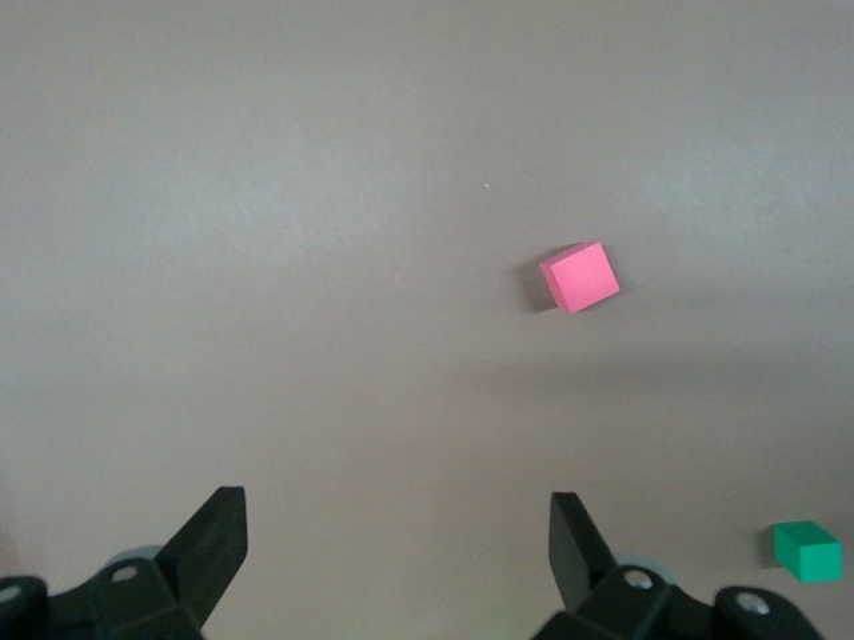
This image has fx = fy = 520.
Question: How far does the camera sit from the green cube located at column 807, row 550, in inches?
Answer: about 24.4 inches

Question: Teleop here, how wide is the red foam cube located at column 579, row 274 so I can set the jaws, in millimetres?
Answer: about 67 millimetres

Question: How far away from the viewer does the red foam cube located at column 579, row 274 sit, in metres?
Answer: about 0.562 metres

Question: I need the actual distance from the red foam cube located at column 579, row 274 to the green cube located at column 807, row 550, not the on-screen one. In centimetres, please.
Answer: about 44.3 centimetres

